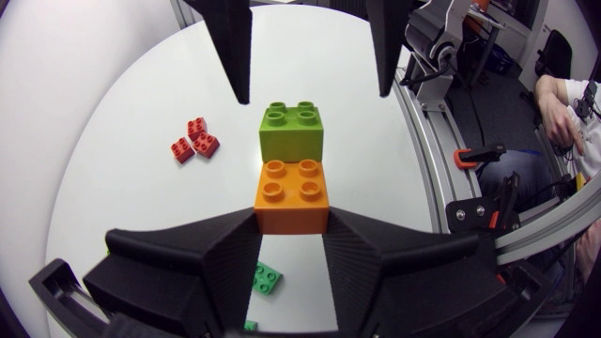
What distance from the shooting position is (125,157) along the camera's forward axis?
350mm

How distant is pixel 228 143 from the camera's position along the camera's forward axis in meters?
0.339

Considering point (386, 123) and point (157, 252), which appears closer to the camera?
point (157, 252)

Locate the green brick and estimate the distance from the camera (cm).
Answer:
(292, 132), 10.3 cm

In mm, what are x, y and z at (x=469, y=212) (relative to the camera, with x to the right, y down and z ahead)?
(223, 75, 189)

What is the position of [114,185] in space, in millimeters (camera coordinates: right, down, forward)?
(-353, 66, 315)

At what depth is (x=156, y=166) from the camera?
0.329 m

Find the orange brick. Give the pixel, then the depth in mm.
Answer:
[292,196], 92 mm

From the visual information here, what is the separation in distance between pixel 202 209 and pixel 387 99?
363mm

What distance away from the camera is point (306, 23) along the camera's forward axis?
1.847 ft

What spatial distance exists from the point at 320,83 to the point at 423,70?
198 mm

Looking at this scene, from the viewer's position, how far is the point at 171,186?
0.304m

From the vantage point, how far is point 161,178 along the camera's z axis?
0.314 m

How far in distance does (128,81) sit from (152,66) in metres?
0.103

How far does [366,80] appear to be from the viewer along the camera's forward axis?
39.2cm

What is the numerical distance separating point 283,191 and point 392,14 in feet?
0.325

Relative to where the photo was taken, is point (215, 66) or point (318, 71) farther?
point (215, 66)

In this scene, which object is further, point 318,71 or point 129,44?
point 129,44

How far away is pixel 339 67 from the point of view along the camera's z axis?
0.422m
